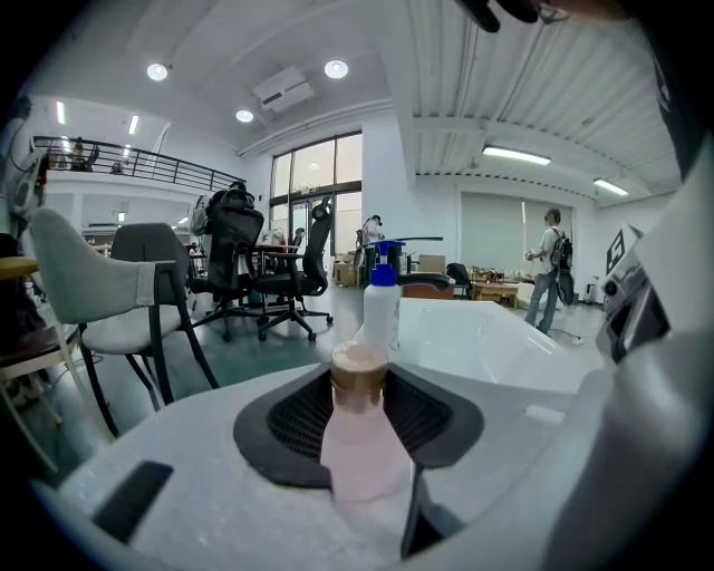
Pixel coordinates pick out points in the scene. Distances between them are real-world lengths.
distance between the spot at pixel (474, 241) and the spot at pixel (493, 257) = 2.0 ft
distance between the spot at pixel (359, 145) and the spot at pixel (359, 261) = 12.0 ft
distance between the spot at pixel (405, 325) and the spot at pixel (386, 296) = 0.9 ft
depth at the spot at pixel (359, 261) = 11.6 ft
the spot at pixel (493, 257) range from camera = 11.1 ft
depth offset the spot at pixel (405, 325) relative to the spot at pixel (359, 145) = -12.3 ft
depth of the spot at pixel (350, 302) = 7.7 ft
